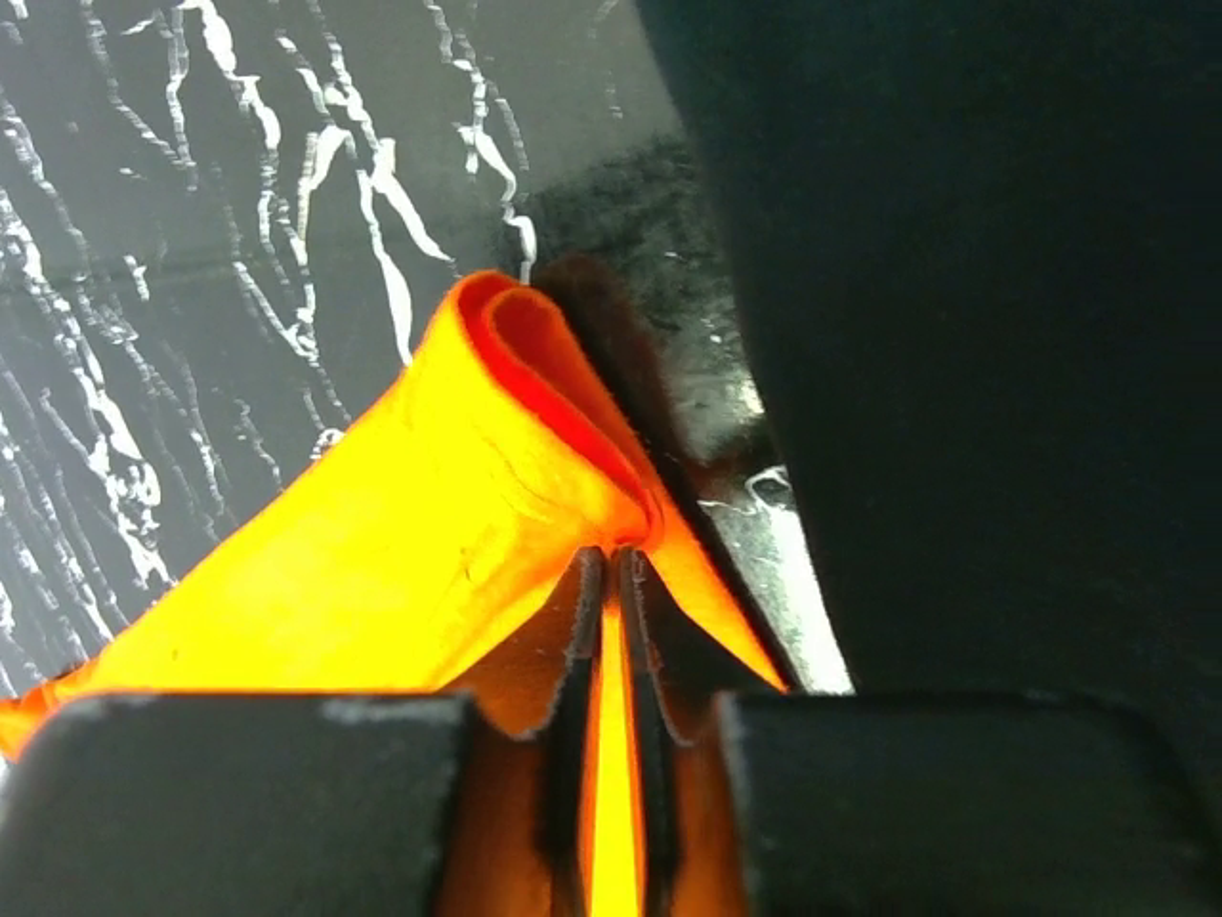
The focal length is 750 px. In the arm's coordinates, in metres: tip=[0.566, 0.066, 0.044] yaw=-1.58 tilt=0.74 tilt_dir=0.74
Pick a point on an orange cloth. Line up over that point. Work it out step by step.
Orange cloth: at (409, 553)
Going straight down, the gripper lands at: (631, 548)
Gap right in the image ≈ -0.089 m
Gap up in the image ≈ -0.032 m
Image right, in the arm's axes = (cos(yaw), sin(yaw)) = (cos(-1.58), sin(-1.58)) = (-0.009, -1.000)
Image up, in the arm's axes = (-sin(yaw), cos(yaw)) = (1.000, -0.009)
Move = gap right × image right + gap up × image up = -0.089 × (-0.009, -1.000) + (-0.032) × (1.000, -0.009) = (-0.031, 0.089) m
Target = tip + move = (0.566, 0.066) + (-0.031, 0.089) = (0.535, 0.155) m
Distance to move = √((-0.031)² + 0.089²) = 0.094 m
Lined up already (within 0.02 m)? 0.094 ≥ 0.02, so no
